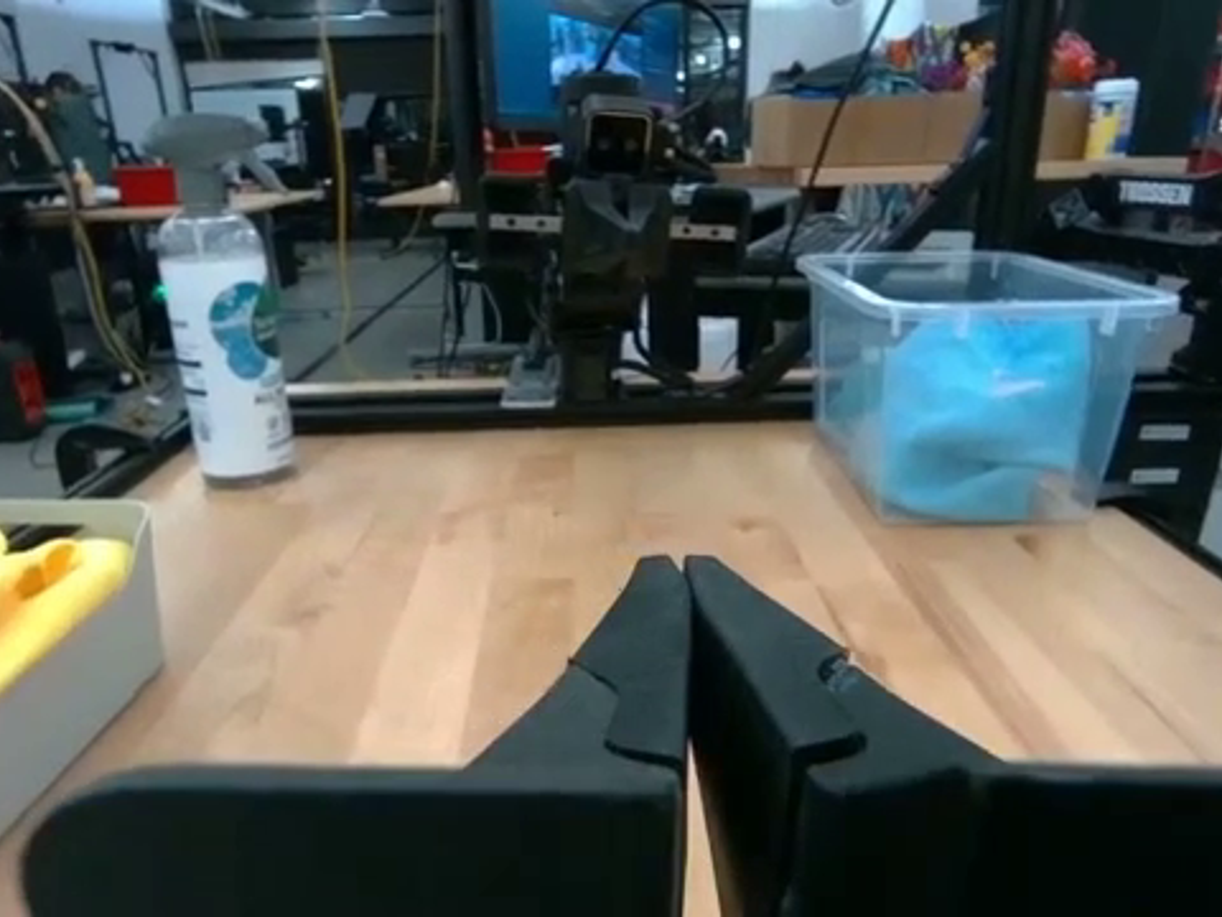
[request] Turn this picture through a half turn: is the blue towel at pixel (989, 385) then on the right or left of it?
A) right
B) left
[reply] B)
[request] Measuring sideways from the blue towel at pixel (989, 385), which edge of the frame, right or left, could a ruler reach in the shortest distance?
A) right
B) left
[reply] A)
